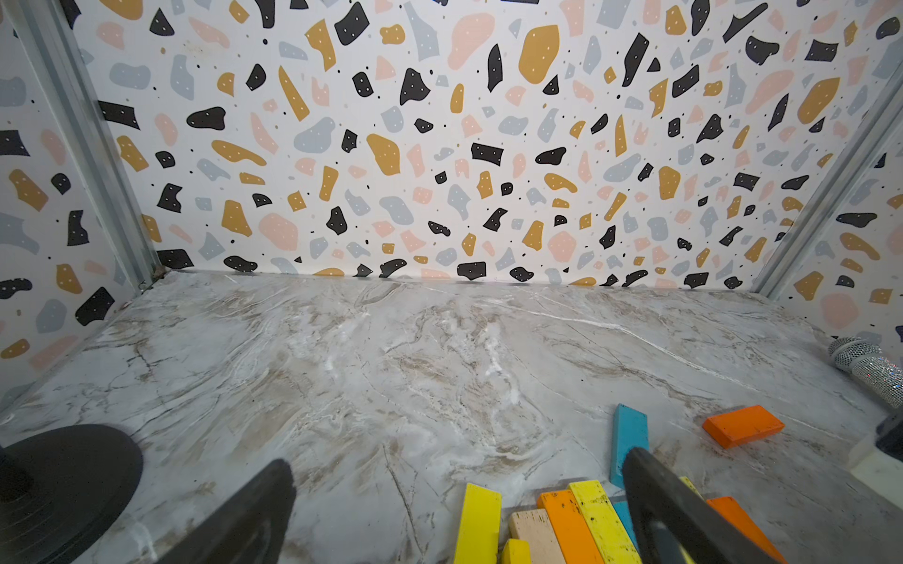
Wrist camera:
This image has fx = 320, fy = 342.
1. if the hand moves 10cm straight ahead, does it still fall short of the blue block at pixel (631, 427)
yes
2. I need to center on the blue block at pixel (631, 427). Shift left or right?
right
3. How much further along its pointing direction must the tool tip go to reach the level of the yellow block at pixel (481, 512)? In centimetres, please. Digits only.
8.5
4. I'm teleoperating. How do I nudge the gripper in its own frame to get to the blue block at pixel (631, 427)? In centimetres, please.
right: 19.3, down: 17.8 and forward: 17.2
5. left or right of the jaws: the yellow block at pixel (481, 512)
right
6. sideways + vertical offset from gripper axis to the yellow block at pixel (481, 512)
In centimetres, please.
right: 2.7 and down: 16.5
